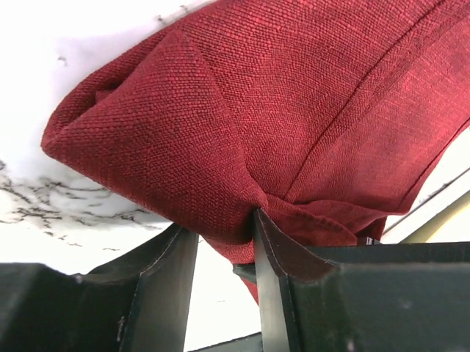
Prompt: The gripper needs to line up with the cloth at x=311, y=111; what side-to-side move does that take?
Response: 4 centimetres right, approximately.

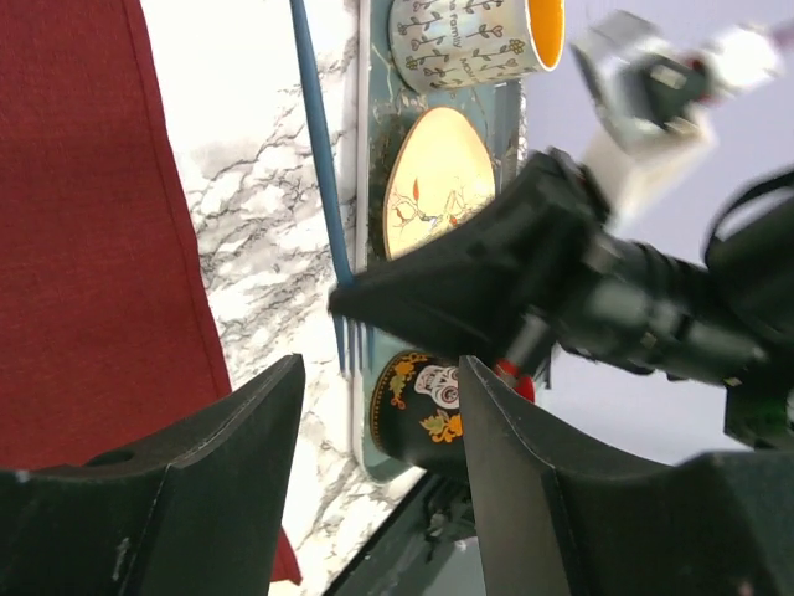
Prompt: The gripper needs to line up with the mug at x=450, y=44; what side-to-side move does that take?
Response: 5 centimetres right, approximately.

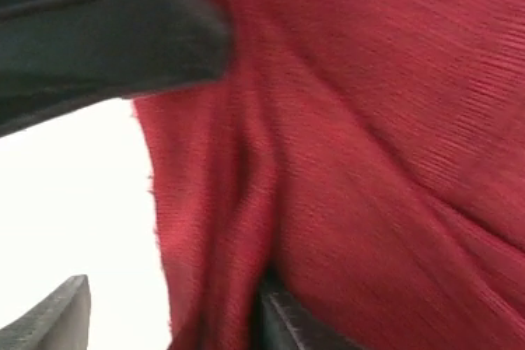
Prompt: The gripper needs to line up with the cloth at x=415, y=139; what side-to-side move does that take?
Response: 5 centimetres right, approximately.

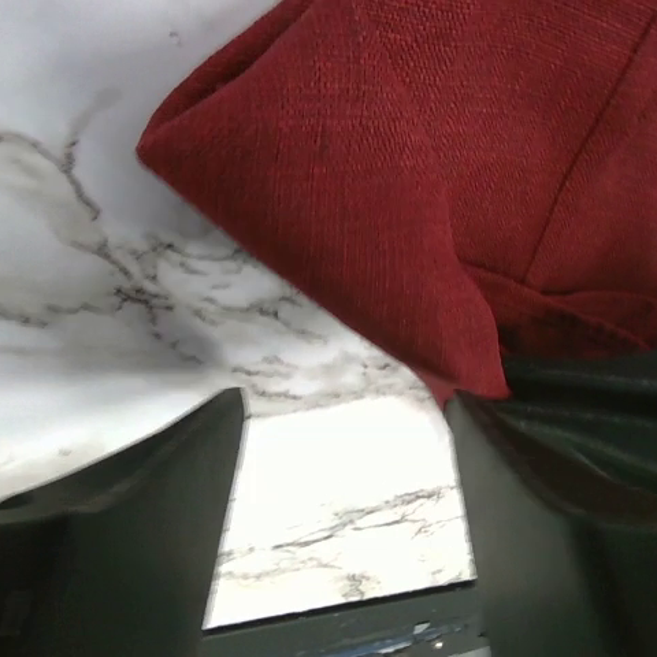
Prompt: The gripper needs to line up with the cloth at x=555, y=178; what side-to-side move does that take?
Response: 6 centimetres right, approximately.

